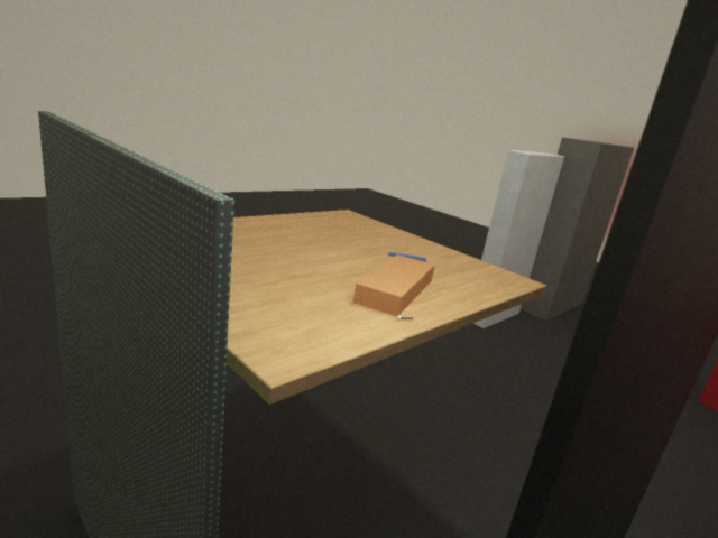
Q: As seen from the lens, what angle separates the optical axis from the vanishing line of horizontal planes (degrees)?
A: 20
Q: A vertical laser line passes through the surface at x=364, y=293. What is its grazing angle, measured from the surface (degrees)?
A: 1
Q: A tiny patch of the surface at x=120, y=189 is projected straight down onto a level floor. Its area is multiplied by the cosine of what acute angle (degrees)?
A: 90
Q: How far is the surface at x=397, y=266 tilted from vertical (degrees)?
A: 90
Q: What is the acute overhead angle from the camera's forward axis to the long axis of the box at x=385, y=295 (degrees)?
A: 21
